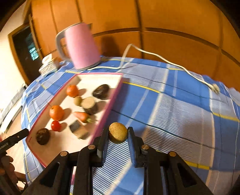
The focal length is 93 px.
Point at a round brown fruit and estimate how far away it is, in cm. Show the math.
Location: (118, 132)
Edge pixels: (118, 122), (118, 144)
Size in the image = 144 - 122 = 22 px
True size ~ 2.7 cm
Distance = focal length * true size / size in the image = 93 * 2.7 / 22 = 11.4 cm
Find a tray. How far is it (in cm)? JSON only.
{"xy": [111, 102], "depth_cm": 20.3}
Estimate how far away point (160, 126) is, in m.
0.17
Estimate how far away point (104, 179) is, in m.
0.11
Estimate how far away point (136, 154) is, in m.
0.07
